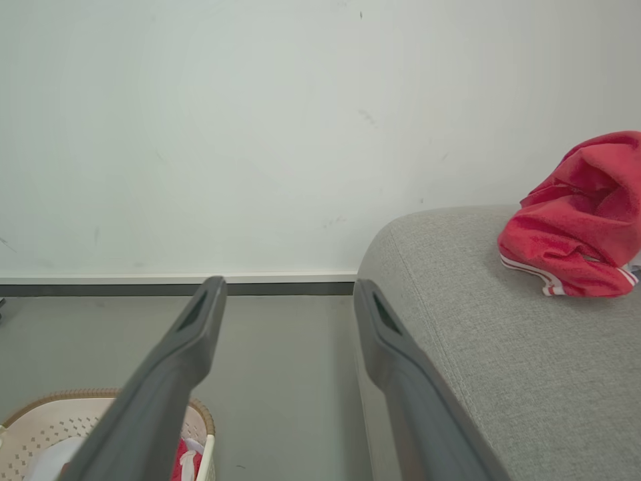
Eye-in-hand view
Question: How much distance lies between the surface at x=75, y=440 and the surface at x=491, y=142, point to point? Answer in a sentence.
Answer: Taking depth into account, the surface at x=75, y=440 and the surface at x=491, y=142 are 89.1 cm apart.

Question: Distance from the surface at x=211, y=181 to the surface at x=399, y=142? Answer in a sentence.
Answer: The real-world distance between the surface at x=399, y=142 and the surface at x=211, y=181 is approximately 39.6 cm.

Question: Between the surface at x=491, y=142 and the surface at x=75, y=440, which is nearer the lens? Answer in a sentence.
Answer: Comparing the surface at x=75, y=440 and the surface at x=491, y=142, the smaller distance from the camera belongs to the surface at x=75, y=440.

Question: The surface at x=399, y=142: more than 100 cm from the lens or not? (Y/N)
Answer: N

